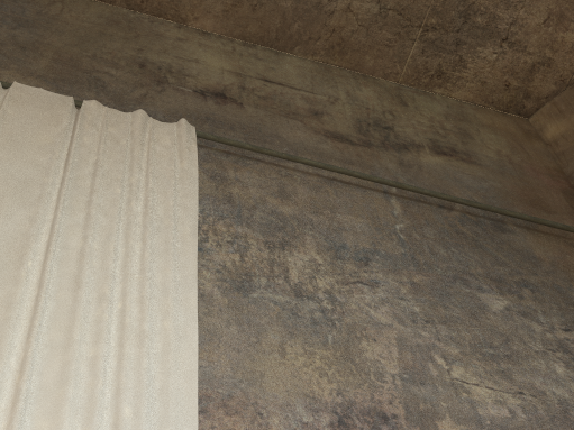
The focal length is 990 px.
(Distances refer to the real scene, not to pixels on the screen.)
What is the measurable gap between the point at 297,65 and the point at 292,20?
19.2 inches

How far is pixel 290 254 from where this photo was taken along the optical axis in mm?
7099

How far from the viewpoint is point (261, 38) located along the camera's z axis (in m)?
10.8

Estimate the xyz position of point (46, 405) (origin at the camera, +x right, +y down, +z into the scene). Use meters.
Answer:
(-1.18, 0.93, 4.72)

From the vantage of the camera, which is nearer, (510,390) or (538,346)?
(510,390)

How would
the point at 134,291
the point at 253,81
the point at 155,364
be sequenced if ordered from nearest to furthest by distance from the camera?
the point at 155,364 → the point at 134,291 → the point at 253,81

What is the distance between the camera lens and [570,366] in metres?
7.00

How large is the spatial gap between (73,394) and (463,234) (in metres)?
4.38

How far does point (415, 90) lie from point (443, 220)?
3055mm

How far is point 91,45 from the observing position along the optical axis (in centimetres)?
931

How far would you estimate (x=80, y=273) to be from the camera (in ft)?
18.8

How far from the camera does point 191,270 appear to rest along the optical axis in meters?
6.23

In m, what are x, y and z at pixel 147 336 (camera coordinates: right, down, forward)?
(-0.77, 0.67, 5.41)

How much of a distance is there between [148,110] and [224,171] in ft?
3.36

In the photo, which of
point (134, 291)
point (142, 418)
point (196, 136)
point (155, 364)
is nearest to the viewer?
point (142, 418)

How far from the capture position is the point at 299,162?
8.30 metres

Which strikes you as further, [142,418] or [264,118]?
[264,118]

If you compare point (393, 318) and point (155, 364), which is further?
point (393, 318)

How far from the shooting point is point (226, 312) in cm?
620

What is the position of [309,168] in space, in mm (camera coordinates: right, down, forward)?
(186, -386, 8466)

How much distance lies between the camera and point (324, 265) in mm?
7115

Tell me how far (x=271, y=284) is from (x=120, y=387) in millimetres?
1873

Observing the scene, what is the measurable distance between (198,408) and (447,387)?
1.78 metres
